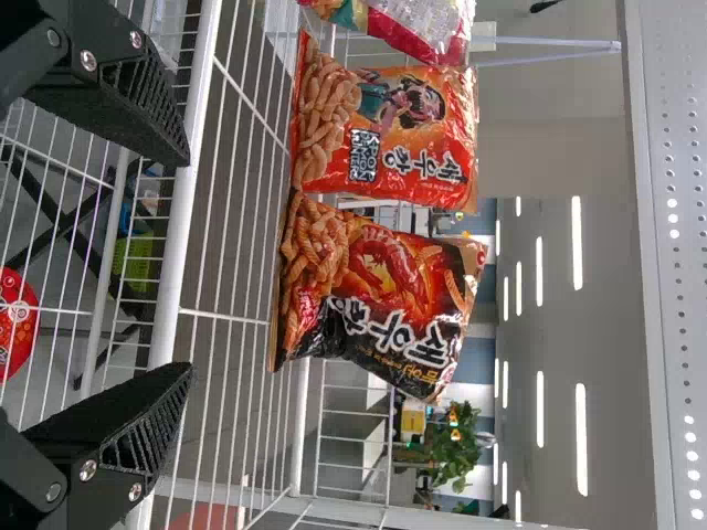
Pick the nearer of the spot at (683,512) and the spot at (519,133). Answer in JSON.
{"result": "spot at (683,512)"}

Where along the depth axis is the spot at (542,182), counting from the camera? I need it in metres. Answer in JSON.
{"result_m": 1.97}

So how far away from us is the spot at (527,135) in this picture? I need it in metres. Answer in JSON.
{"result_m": 1.59}

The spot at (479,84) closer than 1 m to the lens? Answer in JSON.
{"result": false}

